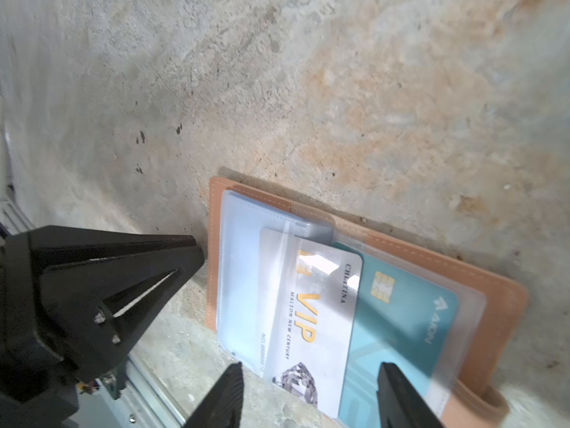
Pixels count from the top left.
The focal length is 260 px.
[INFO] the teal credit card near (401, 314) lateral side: right
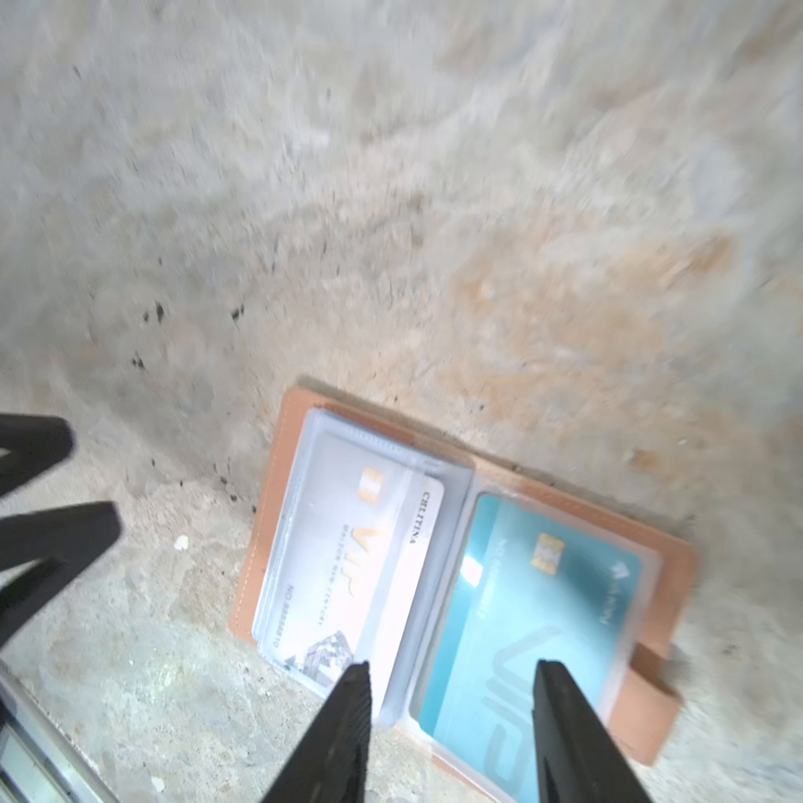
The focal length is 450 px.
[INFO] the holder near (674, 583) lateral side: right
